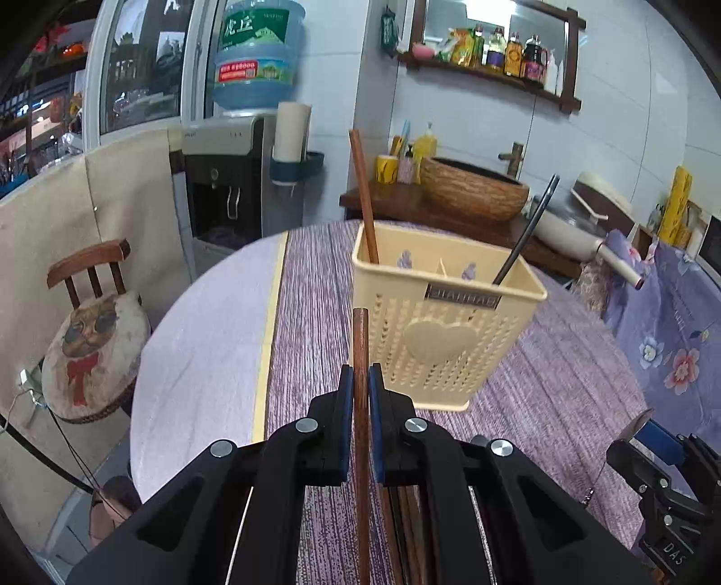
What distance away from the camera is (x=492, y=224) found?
752 millimetres

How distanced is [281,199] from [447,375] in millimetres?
745

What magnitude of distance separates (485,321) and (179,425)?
0.917ft

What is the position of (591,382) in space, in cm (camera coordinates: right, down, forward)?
(33.9, 11.9, 28.9)

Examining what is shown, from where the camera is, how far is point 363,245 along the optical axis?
0.196 m

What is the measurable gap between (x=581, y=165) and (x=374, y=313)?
1234mm

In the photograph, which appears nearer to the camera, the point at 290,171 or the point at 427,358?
the point at 427,358

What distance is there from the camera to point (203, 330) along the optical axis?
301mm

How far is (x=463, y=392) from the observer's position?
0.241m

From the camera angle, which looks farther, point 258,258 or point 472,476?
point 258,258

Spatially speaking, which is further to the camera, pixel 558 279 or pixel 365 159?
pixel 365 159

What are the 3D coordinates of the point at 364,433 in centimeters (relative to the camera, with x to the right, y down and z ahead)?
(0.1, 5.9, 11.5)

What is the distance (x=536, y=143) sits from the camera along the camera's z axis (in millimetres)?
821

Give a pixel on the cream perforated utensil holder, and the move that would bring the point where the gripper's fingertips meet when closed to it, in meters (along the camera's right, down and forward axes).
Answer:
(443, 333), offset (0.059, -0.012, 0.059)

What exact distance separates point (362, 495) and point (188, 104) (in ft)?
3.499

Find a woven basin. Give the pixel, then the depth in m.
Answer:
(472, 189), 0.682 m

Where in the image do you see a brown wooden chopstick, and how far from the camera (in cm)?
(360, 342), 12.7 cm

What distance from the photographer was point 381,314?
0.185 metres

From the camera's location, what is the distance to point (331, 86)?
662 millimetres

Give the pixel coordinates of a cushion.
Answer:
(94, 342)

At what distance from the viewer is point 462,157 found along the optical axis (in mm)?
984
